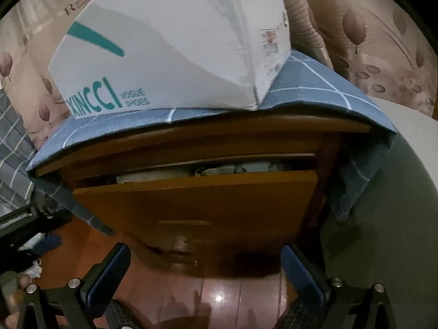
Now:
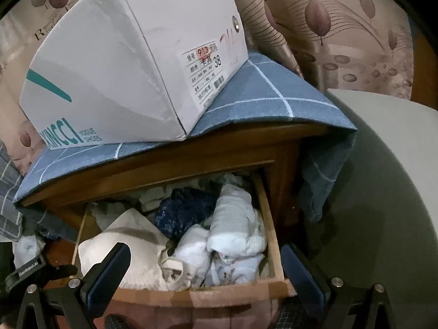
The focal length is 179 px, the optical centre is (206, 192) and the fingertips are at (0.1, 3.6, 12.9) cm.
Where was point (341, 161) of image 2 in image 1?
[379, 161]
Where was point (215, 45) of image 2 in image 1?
[275, 33]
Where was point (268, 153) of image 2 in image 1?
[312, 146]
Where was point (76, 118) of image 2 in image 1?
[123, 76]
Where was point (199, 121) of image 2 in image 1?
[266, 97]
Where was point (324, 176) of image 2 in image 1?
[360, 174]
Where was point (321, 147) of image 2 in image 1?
[362, 146]
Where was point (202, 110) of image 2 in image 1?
[268, 87]
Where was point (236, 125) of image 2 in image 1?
[304, 106]
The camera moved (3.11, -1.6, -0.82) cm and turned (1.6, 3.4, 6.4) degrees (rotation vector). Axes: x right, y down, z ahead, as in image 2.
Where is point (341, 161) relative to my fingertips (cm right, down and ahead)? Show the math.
Match in image 1: (379, 161)
Lens distortion: too large to triangulate
Estimated depth ~ 12.6 cm
Right of the camera ~ 12.2 cm
Down from the camera ~ -2.9 cm
Offset = (right, down, depth) - fingertips = (12.2, -2.9, 12.6) - (0.1, 3.6, 12.9) = (12.1, -6.5, -0.3) cm
Between the fingers? no
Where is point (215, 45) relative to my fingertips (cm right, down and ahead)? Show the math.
Match in image 1: (275, 33)
Lens distortion: too large to triangulate
Estimated depth ~ 11.6 cm
Right of the camera ~ 0.8 cm
Down from the camera ~ -12.7 cm
Offset = (right, down, depth) - fingertips = (0.8, -12.7, 11.6) - (0.1, 3.6, 12.9) = (0.7, -16.3, -1.3) cm
Between the fingers? no
